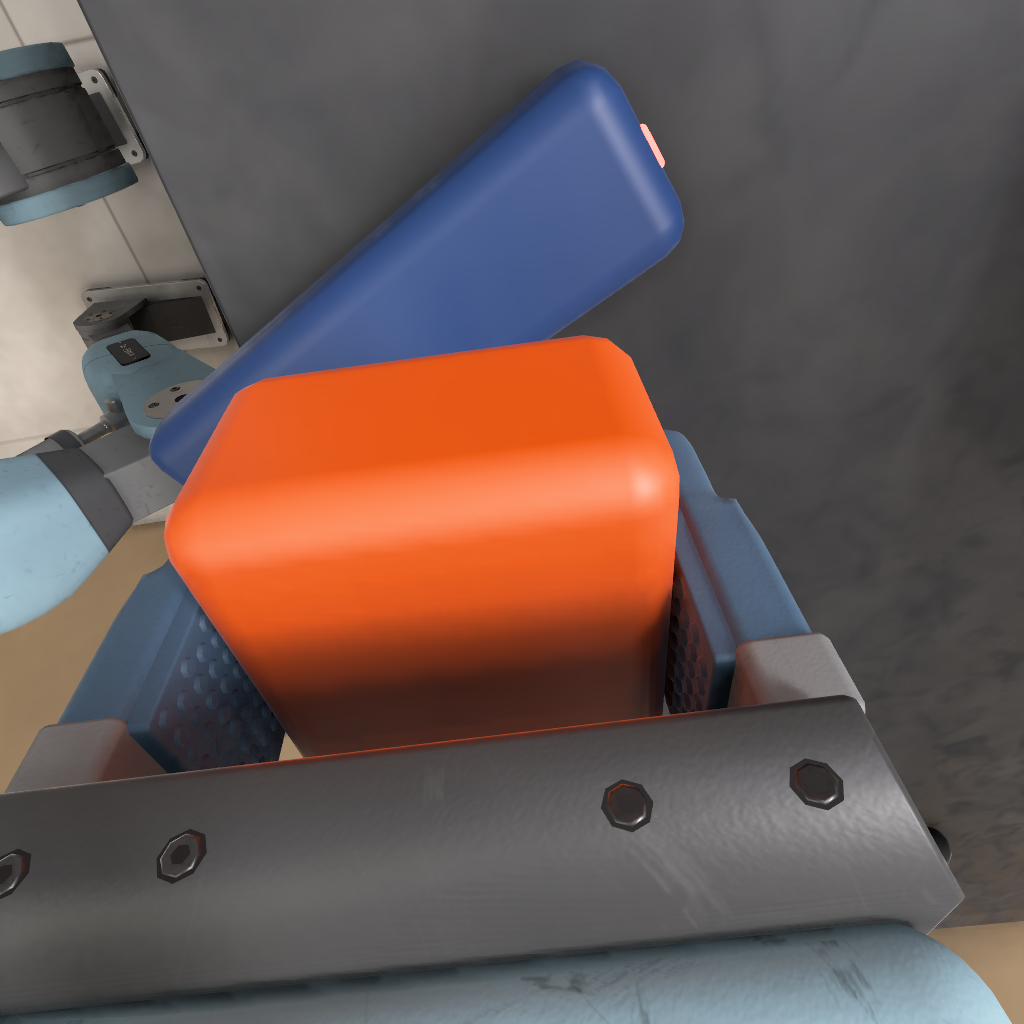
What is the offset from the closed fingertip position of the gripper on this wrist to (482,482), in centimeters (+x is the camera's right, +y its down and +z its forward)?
(0.8, -0.7, -5.6)

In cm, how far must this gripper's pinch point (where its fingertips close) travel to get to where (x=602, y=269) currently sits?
8.6

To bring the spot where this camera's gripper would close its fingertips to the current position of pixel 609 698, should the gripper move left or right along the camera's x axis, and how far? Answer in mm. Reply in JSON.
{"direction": "right", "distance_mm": 27}

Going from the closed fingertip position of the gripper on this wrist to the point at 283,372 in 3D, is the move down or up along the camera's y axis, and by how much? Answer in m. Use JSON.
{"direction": "up", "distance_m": 0.045}

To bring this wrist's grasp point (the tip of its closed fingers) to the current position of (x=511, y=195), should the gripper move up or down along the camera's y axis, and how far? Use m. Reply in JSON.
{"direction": "up", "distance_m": 0.083}

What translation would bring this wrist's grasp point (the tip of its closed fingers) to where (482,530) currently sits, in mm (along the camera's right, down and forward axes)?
(8, -2, -56)

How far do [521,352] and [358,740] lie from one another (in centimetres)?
6.9

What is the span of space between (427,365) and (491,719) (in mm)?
58

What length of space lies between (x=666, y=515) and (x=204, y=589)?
0.195 ft

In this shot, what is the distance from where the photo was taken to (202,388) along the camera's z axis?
0.195 meters

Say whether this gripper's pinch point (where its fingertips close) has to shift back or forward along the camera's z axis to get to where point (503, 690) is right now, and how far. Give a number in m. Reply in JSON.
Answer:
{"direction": "back", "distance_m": 0.034}

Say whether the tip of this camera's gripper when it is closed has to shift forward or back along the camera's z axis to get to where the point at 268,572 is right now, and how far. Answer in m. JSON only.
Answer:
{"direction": "back", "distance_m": 0.054}

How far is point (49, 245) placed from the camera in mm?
1077

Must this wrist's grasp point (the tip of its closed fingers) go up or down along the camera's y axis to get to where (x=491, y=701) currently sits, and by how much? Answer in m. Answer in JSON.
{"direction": "down", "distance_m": 0.026}

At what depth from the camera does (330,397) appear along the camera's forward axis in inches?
3.61

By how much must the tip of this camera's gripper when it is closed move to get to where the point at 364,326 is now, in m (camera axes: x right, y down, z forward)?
(-0.030, -0.056, 0.043)

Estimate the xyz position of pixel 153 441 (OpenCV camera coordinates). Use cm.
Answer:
(-11.6, -2.3, 20.1)

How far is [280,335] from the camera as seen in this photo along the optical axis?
0.588 feet

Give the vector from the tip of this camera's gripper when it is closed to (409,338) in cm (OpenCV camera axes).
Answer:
(-1.7, -5.3, 4.6)

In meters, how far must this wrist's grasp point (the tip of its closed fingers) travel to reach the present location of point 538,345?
0.048
